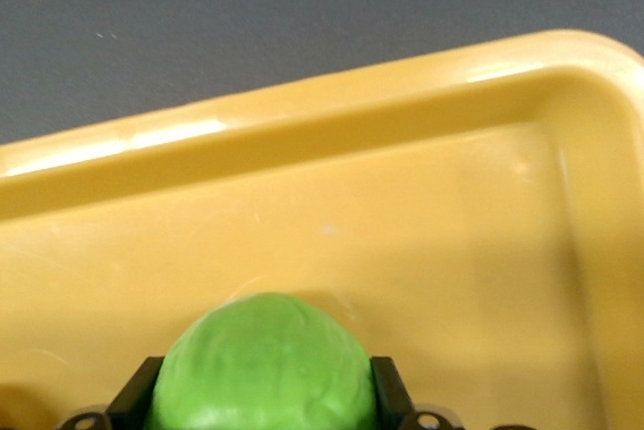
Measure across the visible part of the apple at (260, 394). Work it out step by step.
Physical span: about 6.6 cm
Endpoints: (152, 394), (374, 394)
Span in pixels = 374 - 152 = 222 px
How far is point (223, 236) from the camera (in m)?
0.184
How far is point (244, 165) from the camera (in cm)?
17.7
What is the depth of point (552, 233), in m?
0.171
